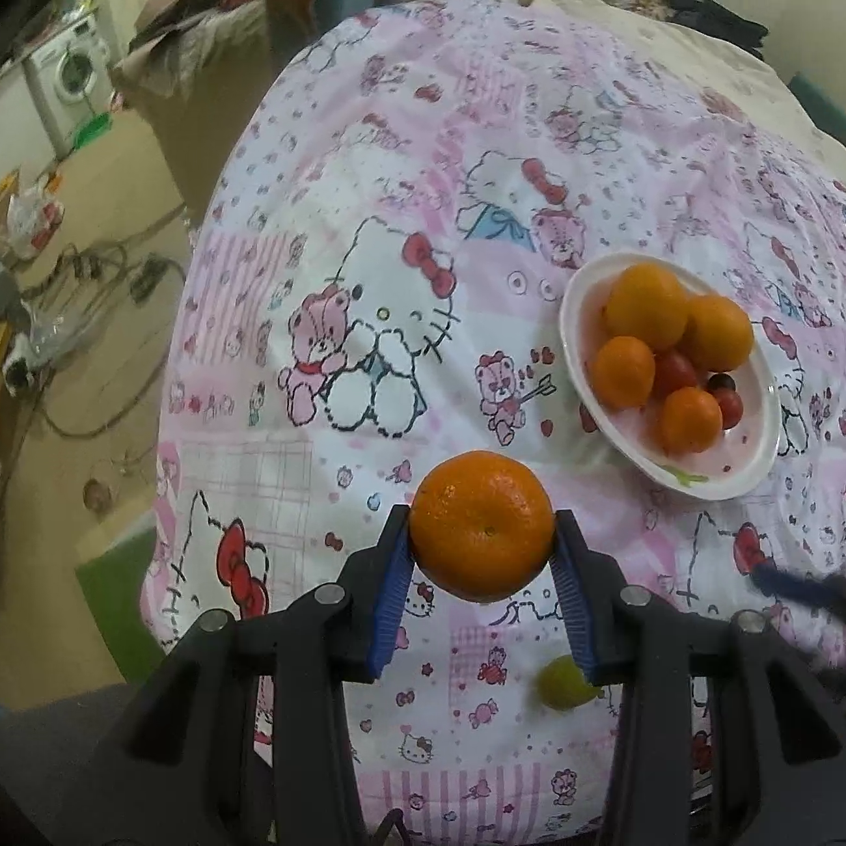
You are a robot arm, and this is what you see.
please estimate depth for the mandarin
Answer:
3.9 inches
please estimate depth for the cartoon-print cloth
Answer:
9.2 inches
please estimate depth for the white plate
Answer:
8.8 inches
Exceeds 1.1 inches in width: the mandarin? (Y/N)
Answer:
Y
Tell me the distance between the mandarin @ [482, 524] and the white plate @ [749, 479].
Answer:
8.6 inches
